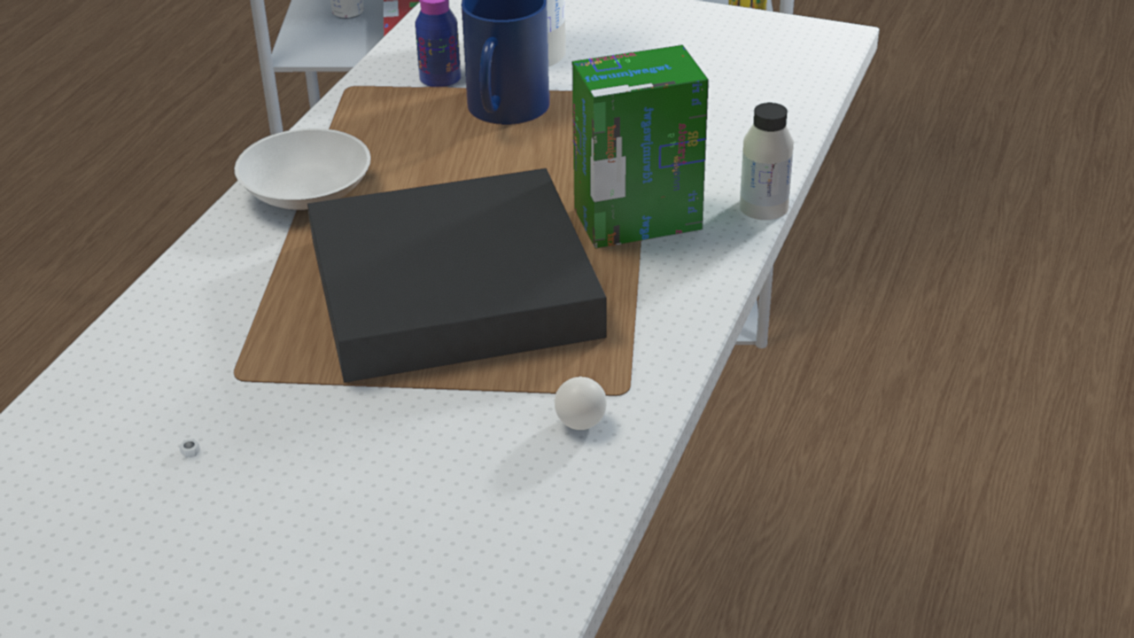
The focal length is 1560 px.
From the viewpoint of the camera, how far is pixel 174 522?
1.11 m

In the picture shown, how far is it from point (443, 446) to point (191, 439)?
0.19m

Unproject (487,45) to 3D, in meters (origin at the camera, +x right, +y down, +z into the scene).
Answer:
(-0.075, -0.259, 1.478)

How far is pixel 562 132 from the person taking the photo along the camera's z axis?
1.54 meters

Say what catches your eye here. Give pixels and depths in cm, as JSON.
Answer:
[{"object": "ball", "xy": [580, 403], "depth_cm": 116.1}, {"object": "box", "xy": [639, 144], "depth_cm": 132.2}]

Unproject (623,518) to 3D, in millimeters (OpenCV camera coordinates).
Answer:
(40, 142, 1111)

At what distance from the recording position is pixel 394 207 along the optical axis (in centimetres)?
135.7

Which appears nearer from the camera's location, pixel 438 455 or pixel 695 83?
pixel 438 455

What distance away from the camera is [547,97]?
1.56 meters

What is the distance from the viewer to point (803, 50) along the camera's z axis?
5.475ft

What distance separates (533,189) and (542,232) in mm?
69

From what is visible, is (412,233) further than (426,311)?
Yes

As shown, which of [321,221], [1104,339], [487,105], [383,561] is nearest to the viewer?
[383,561]

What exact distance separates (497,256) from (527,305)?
0.07 metres

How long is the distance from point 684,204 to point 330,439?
0.39m

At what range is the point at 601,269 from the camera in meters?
1.35

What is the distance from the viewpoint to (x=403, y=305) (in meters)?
1.24

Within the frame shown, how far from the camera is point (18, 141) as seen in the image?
3.38 metres
